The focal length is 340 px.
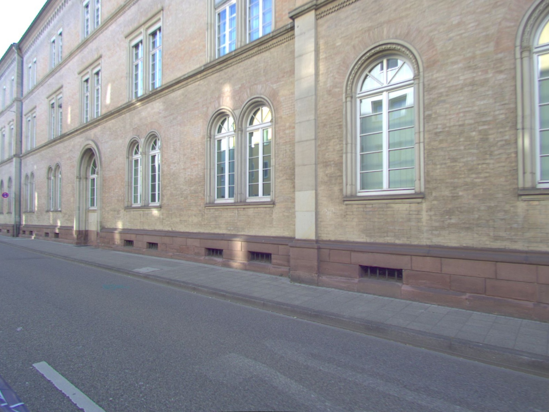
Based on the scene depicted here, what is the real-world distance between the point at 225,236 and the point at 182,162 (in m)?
3.15

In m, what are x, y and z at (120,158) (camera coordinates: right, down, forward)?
(-6.53, -1.97, 14.23)

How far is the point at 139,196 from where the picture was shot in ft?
44.5

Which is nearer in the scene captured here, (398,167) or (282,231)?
(398,167)

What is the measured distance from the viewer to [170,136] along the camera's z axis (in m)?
11.7

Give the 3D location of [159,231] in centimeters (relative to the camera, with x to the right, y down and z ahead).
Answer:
(-412, 88, 1210)

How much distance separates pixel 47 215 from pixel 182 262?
49.0ft

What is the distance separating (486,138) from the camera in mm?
5407

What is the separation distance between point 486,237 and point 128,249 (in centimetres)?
1222

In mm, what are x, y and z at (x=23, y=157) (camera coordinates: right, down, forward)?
(-18406, -3456, 24320)

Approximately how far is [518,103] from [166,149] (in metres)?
9.96

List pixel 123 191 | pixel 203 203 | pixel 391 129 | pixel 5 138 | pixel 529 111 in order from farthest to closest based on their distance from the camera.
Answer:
pixel 5 138
pixel 123 191
pixel 203 203
pixel 391 129
pixel 529 111

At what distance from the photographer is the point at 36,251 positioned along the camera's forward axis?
1575 centimetres

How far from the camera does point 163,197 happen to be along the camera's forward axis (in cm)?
1199

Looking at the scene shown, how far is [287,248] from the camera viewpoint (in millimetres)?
8173

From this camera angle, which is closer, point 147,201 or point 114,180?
point 147,201

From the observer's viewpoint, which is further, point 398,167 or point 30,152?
point 30,152

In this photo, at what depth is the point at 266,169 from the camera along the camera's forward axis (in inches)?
356

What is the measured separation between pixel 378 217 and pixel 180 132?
7543mm

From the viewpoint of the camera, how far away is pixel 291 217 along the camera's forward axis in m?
8.21

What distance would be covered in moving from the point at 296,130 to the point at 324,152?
855 mm

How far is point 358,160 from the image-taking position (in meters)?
6.97

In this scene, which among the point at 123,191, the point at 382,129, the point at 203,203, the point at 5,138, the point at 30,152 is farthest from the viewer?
the point at 5,138
